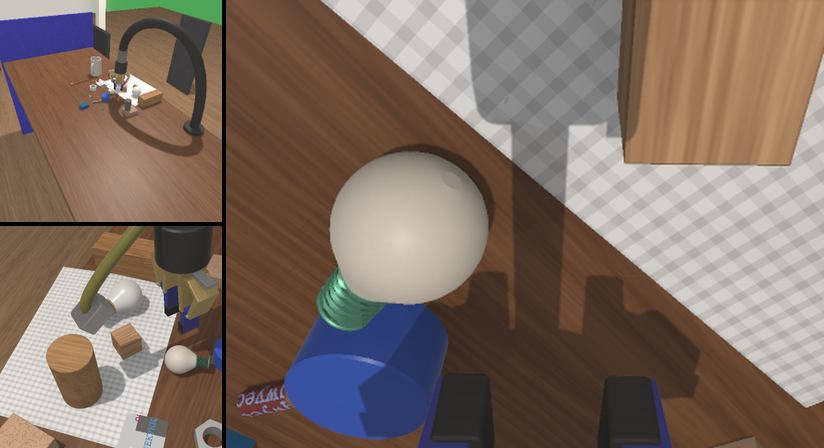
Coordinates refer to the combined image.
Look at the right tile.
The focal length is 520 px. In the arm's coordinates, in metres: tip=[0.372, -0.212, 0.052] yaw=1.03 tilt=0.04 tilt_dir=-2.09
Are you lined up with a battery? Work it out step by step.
Battery: at (262, 400)
Spot straight below the gripper: (556, 256)
Error right in the picture ≈ -0.112 m
Error up in the picture ≈ -0.074 m
Picture right, in the arm's axes = (cos(yaw), sin(yaw)) = (cos(1.03), sin(1.03)) = (0.515, 0.857)
Picture up, in the arm's axes = (-sin(yaw), cos(yaw)) = (-0.857, 0.515)
Move = error right · picture right + error up · picture up = -0.112 · (0.515, 0.857) + (-0.074) · (-0.857, 0.515) = (0.006, -0.134) m
Target = tip + move = (0.372, -0.212) + (0.006, -0.134) = (0.378, -0.346) m
Length of the move = √(0.006² + (-0.134)²) = 0.134 m
Lined up (within 0.02 m)? 0.134 ≥ 0.02, so no
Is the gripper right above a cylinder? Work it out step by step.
Cylinder: at (370, 373)
Spot straight below the gripper: (556, 256)
Error right in the picture ≈ -0.054 m
Error up in the picture ≈ -0.025 m
Picture right, in the arm's axes = (cos(yaw), sin(yaw)) = (cos(1.03), sin(1.03)) = (0.515, 0.857)
Picture up, in the arm's axes = (-sin(yaw), cos(yaw)) = (-0.857, 0.515)
Move = error right · picture right + error up · picture up = -0.054 · (0.515, 0.857) + (-0.025) · (-0.857, 0.515) = (-0.006, -0.059) m
Target = tip + move = (0.372, -0.212) + (-0.006, -0.059) = (0.366, -0.271) m
Length of the move = √((-0.006)² + (-0.059)²) = 0.059 m
Lined up (within 0.02 m)? 0.059 ≥ 0.02, so no
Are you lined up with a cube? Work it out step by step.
Cube: at (719, 57)
Spot straight below the gripper: (556, 256)
Error right in the picture ≈ 0.027 m
Error up in the picture ≈ 0.078 m
Picture right, in the arm's axes = (cos(yaw), sin(yaw)) = (cos(1.03), sin(1.03)) = (0.515, 0.857)
Picture up, in the arm's axes = (-sin(yaw), cos(yaw)) = (-0.857, 0.515)
Move = error right · picture right + error up · picture up = 0.027 · (0.515, 0.857) + 0.078 · (-0.857, 0.515) = (-0.053, 0.063) m
Target = tip + move = (0.372, -0.212) + (-0.053, 0.063) = (0.319, -0.149) m
Length of the move = √((-0.053)² + 0.063²) = 0.082 m
Lined up (within 0.02 m)? 0.082 ≥ 0.02, so no
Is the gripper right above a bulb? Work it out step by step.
Bulb: at (401, 237)
Spot straight below the gripper: (556, 256)
Error right in the picture ≈ -0.033 m
Error up in the picture ≈ 0.036 m
Picture right, in the arm's axes = (cos(yaw), sin(yaw)) = (cos(1.03), sin(1.03)) = (0.515, 0.857)
Picture up, in the arm's axes = (-sin(yaw), cos(yaw)) = (-0.857, 0.515)
Move = error right · picture right + error up · picture up = -0.033 · (0.515, 0.857) + 0.036 · (-0.857, 0.515) = (-0.048, -0.010) m
Target = tip + move = (0.372, -0.212) + (-0.048, -0.010) = (0.324, -0.222) m
Length of the move = √((-0.048)² + (-0.010)²) = 0.049 m
Lined up (within 0.02 m)? 0.049 ≥ 0.02, so no
